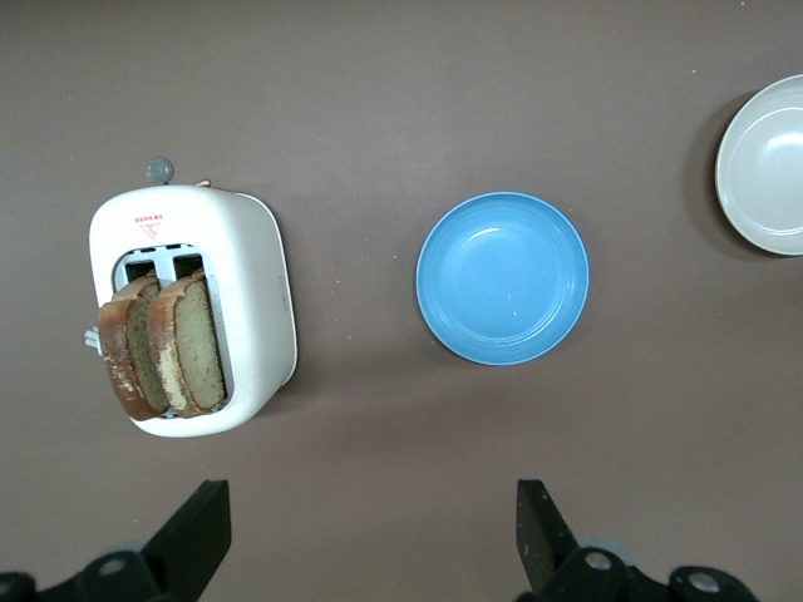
true width of the blue plate - 19.7 cm
the blue plate at [503, 262] / the toaster at [173, 231] distance - 34.8 cm
the blue plate vs the toaster closest - the toaster
